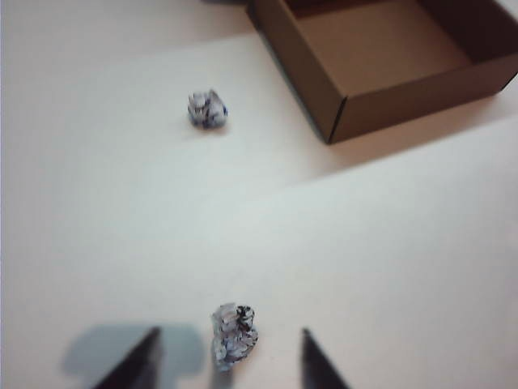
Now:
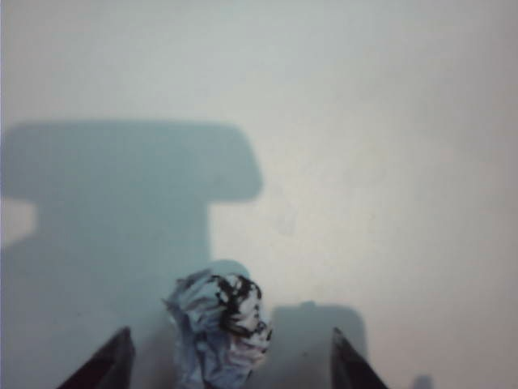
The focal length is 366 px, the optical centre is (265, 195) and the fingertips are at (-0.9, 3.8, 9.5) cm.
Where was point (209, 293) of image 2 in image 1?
[233, 310]
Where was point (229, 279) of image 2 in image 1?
[242, 305]
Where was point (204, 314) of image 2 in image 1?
[230, 320]
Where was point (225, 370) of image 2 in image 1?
[236, 347]
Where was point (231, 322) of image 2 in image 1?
[242, 321]
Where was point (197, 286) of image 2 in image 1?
[228, 307]
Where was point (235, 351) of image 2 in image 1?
[242, 338]
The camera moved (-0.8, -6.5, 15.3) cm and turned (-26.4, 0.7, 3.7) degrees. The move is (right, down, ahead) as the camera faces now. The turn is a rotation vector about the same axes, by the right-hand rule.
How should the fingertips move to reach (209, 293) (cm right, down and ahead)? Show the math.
Match in image 1: (233, 310)
Lens distortion: small
Without the rotation = (233, 310) rotated by (26.4, -0.7, -3.7) degrees = (231, 139)
Shift in y = 139 - 293 = -154 px
Pixels from centre = 139 - 195 = -56 px
Depth = (focal length × move down - pixels from centre × move ahead) / shift = (366 × (-6.5) - (-56) × 15.3) / (-154) = (-2379 - (-856.8)) / (-154) = -1522.2 / (-154) = 9.9 cm
Right of the camera = (x - centre x) × depth / focal length = (209 - 265) × 9.9 / 366 = -1.5 cm
Down from the camera = (y - centre y) × depth / focal length = (293 - 195) × 9.9 / 366 = 2.7 cm
Offset = (right, down, depth) - fingertips = (-1.5, 2.7, 9.9) - (-0.9, 3.8, 9.5) = (-0.6, -1.1, 0.4) cm
Between the fingers? maybe
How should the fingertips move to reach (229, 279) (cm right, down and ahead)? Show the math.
Match in image 1: (242, 305)
Lens distortion: small
Without the rotation = (242, 305) rotated by (26.4, -0.7, -3.7) degrees = (240, 134)
Shift in y = 134 - 279 = -145 px
Pixels from centre = 134 - 195 = -61 px
Depth = (focal length × move down - pixels from centre × move ahead) / shift = (366 × (-6.5) - (-61) × 15.3) / (-145) = (-2379 - (-933.3)) / (-145) = -1445.7 / (-145) = 10.0 cm
Right of the camera = (x - centre x) × depth / focal length = (229 - 265) × 10.0 / 366 = -1.0 cm
Down from the camera = (y - centre y) × depth / focal length = (279 - 195) × 10.0 / 366 = 2.3 cm
Offset = (right, down, depth) - fingertips = (-1.0, 2.3, 10.0) - (-0.9, 3.8, 9.5) = (-0.1, -1.5, 0.5) cm
Between the fingers? maybe
